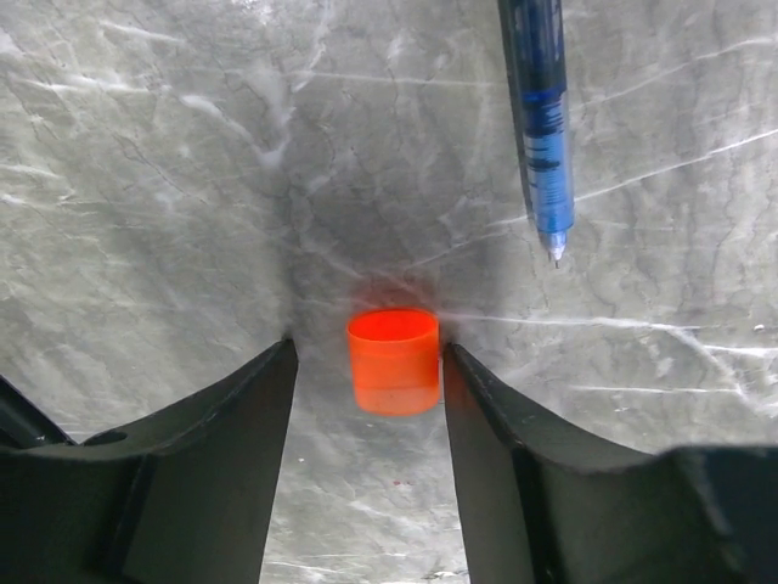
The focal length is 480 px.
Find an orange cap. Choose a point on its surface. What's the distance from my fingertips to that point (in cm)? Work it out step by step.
Where the fingertips would meet: pixel (368, 351), depth: about 14.9 cm
Orange cap: pixel (393, 341), depth: about 12.9 cm
Ahead = object depth - fingertip depth = 12.9 - 14.9 = -2.0 cm
Right of the fingertips: about 0.7 cm
Down from the fingertips: about -0.5 cm
Distance = sqrt(ahead^2 + right^2 + down^2) = sqrt((-2.0)^2 + 0.7^2 + (-0.5)^2) = 2.2 cm
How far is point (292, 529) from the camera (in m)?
0.23
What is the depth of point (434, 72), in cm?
10.1
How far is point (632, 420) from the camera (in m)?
0.17
